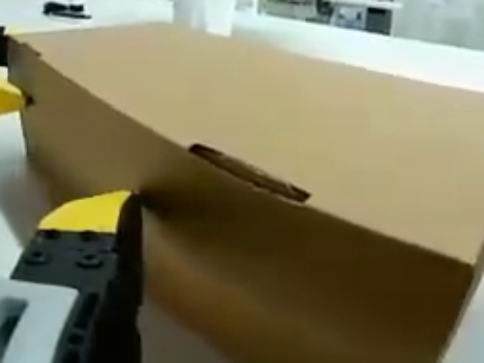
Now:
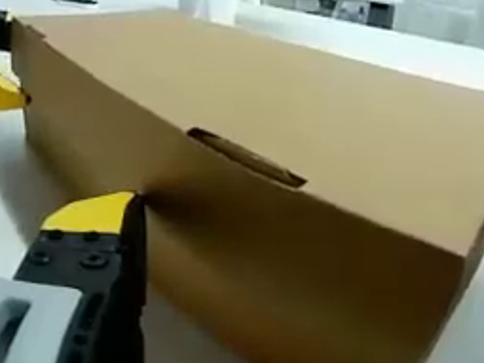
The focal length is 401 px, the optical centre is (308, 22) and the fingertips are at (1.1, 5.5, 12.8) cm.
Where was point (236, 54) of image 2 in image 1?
[233, 64]
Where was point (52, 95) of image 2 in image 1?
[48, 111]
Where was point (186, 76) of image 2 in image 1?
[184, 89]
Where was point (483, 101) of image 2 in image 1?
out of view
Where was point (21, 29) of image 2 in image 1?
[16, 46]
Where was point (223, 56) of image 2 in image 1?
[220, 67]
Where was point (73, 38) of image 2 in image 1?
[68, 54]
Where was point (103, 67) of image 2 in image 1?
[99, 83]
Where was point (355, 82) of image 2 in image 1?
[355, 90]
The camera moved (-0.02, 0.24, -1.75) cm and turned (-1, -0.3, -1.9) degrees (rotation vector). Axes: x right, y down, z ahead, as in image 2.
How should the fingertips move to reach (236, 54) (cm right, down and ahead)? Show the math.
Match in image 1: (233, 64)
Lens distortion: small
Corrected for the turn = (233, 64) rotated by (1, 0.3, 1.9) degrees = (234, 54)
Shift in x = 234 - 236 = -2 px, too small to triangulate
Depth ≈ 20.5 cm
Right of the camera = (x - centre x) × depth / focal length = (236 - 308) × 20.5 / 401 = -3.7 cm
Down from the camera = (y - centre y) × depth / focal length = (54 - 22) × 20.5 / 401 = 1.6 cm
From the fingertips = (right, down, depth) - fingertips = (-3.7, 1.6, 20.5) - (1.1, 5.5, 12.8) = (-4.8, -3.9, 7.7) cm
Would the fingertips close on that exact spot? no
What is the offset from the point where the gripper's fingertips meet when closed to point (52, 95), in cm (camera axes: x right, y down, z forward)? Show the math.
Match in image 1: (48, 111)
Lens distortion: too large to triangulate
Depth ≈ 17.1 cm
Right of the camera ≈ -13.1 cm
Down from the camera ≈ 3.7 cm
From the fingertips = (right, down, depth) - fingertips = (-13.1, 3.7, 17.1) - (1.1, 5.5, 12.8) = (-14.2, -1.8, 4.3) cm
Would the fingertips close on that exact spot? no
